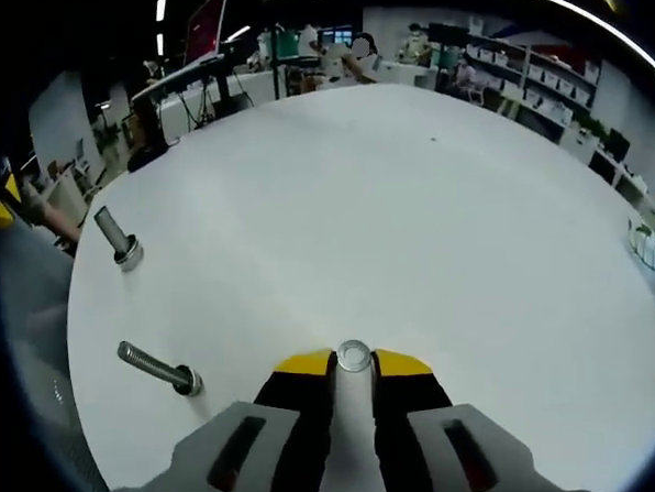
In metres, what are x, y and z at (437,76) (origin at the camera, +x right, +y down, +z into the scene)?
(1.925, -3.101, 3.022)

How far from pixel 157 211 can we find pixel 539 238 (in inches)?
19.05

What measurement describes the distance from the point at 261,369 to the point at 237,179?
235 millimetres

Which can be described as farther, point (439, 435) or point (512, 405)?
point (512, 405)

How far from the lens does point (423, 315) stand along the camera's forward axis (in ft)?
0.482

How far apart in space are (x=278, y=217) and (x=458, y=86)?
190.23 inches

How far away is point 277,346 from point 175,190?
282 mm

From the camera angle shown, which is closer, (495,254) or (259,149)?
(495,254)

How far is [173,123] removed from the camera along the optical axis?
5.234 ft

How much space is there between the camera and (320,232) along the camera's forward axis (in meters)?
0.205

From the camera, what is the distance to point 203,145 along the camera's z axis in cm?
39.4

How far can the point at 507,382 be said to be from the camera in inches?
4.03

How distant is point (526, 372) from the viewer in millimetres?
102

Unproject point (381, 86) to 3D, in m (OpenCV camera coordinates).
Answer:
(0.203, -0.634, 0.745)

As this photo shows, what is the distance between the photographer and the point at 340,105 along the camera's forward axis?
20.03 inches

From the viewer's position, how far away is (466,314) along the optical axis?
143 mm

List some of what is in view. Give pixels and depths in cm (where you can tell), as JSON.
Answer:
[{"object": "white round table", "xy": [415, 206], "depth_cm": 22.5}, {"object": "grey threaded metal stud", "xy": [152, 367]}]

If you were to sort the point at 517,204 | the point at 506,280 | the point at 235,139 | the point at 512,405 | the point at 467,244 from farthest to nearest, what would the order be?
the point at 235,139 > the point at 517,204 > the point at 467,244 > the point at 506,280 > the point at 512,405
